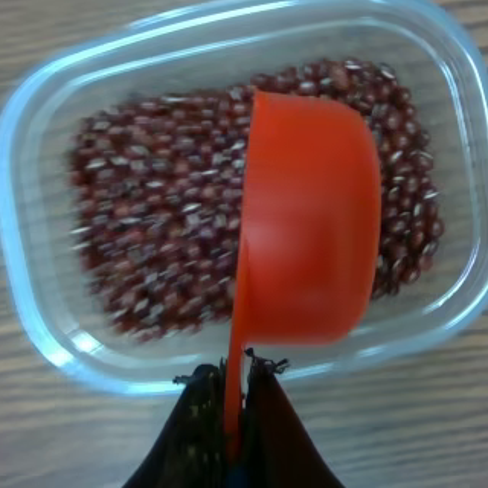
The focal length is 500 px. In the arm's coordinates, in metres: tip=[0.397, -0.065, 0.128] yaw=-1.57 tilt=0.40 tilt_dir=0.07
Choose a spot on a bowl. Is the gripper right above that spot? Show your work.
Bowl: pixel (285, 35)
Where the gripper would land: (255, 280)
Offset right in the picture: about 0.013 m
Offset up in the picture: about 0.110 m
Picture right, in the arm's axes = (cos(yaw), sin(yaw)) = (cos(-1.57), sin(-1.57)) = (0.001, -1.000)
Picture up, in the arm's axes = (-sin(yaw), cos(yaw)) = (1.000, 0.001)
Move = offset right * picture right + offset up * picture up = 0.013 * (0.001, -1.000) + 0.110 * (1.000, 0.001) = (0.110, -0.013) m
New position = tip + move = (0.397, -0.065) + (0.110, -0.013) = (0.507, -0.078) m
Length of the move = sqrt(0.110^2 + (-0.013)^2) = 0.111 m
Lined up (within 0.02 m)? 0.111 >= 0.02, so no
